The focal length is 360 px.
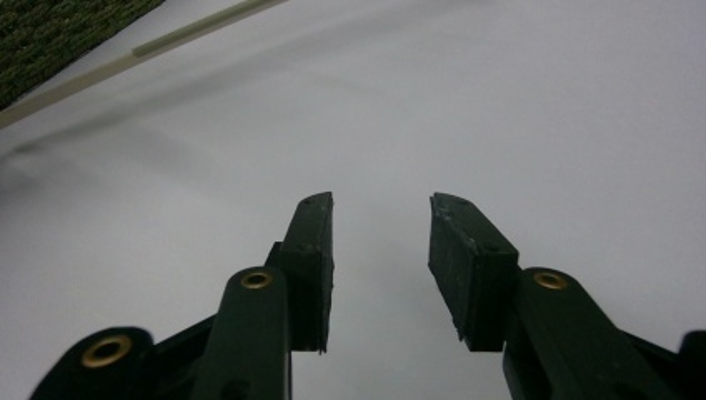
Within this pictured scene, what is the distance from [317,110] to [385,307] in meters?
0.147

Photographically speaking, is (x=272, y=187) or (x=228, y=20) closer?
(x=272, y=187)

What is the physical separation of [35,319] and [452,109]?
0.272 meters

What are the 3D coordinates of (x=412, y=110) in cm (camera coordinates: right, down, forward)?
(4.0, -6.0, 24.1)

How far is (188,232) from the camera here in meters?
0.214

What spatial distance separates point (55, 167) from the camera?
0.865ft

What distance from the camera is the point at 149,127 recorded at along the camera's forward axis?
0.274 metres

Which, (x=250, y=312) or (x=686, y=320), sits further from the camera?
(x=686, y=320)

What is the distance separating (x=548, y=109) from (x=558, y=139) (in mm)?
25

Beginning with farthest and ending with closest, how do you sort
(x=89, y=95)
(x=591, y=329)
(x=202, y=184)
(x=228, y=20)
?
(x=228, y=20) → (x=89, y=95) → (x=202, y=184) → (x=591, y=329)

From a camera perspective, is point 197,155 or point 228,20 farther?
point 228,20

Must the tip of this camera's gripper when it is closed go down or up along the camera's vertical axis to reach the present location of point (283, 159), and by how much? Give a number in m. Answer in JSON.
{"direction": "up", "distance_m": 0.035}

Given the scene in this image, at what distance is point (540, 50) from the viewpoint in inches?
10.03

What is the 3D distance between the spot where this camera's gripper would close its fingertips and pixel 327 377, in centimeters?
8.6

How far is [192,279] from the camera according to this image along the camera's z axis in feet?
0.644

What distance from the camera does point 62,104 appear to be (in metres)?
0.307

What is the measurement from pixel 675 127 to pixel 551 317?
215mm

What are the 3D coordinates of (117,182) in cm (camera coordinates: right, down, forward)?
(-16.0, -1.3, 24.6)

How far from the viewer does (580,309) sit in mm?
64

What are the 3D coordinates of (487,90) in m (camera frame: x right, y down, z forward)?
(0.091, -0.074, 0.241)

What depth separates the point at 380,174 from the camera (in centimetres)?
21.6

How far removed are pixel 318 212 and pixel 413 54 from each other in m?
0.221

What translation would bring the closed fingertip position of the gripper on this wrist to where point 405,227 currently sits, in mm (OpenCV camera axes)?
(20, 6, 82)

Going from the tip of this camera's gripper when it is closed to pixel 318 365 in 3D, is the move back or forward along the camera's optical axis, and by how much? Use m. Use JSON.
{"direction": "forward", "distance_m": 0.050}

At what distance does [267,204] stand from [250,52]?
0.537 ft

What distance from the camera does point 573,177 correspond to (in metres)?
0.196

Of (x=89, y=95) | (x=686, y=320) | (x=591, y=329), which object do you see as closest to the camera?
(x=591, y=329)
